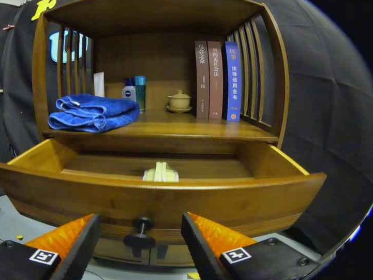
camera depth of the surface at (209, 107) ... 0.49 m
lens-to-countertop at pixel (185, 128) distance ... 0.36 m
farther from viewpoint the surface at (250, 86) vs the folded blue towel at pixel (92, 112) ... the surface at (250, 86)
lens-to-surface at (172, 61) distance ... 0.57 m
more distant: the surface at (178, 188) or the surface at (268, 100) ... the surface at (268, 100)
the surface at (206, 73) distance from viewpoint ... 0.45 m
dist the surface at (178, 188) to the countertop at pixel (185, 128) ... 0.22 m
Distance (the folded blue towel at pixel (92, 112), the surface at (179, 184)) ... 0.28 m
